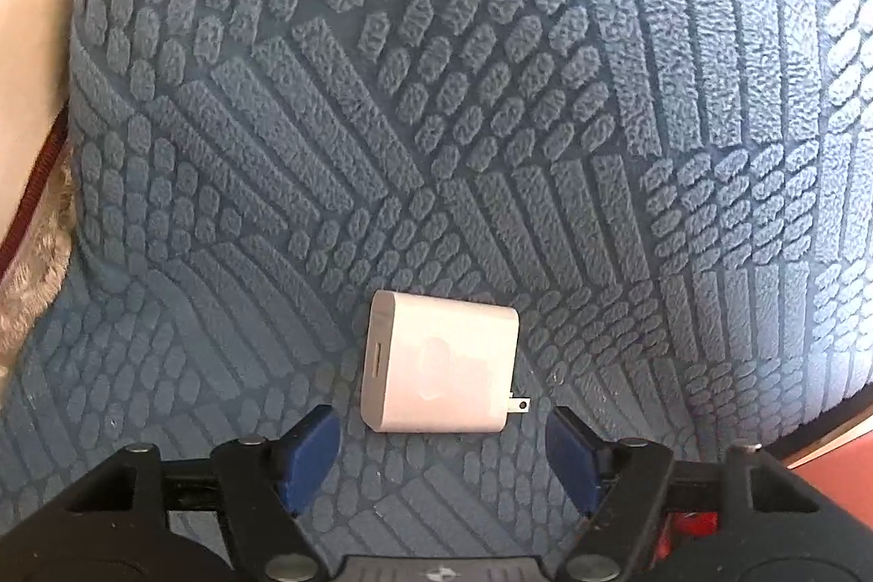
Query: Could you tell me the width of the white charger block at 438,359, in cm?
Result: 5.6 centimetres.
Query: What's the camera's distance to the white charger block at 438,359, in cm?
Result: 18.3 centimetres.
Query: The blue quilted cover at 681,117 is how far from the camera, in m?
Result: 0.122 metres.
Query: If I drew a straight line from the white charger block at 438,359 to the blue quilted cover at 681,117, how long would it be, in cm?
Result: 11.5 centimetres.
